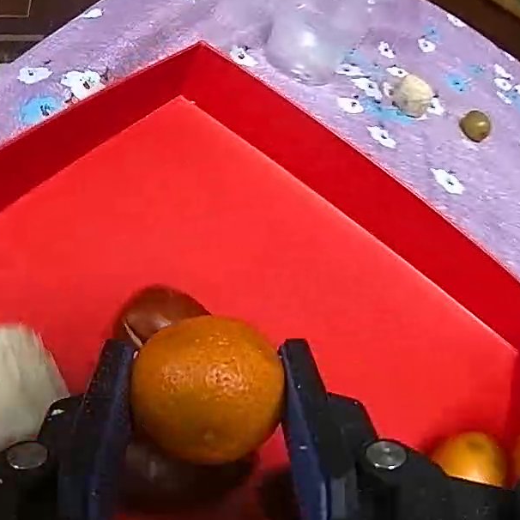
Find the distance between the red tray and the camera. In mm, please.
234
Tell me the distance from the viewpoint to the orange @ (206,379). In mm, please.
100
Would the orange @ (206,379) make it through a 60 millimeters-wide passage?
Yes.
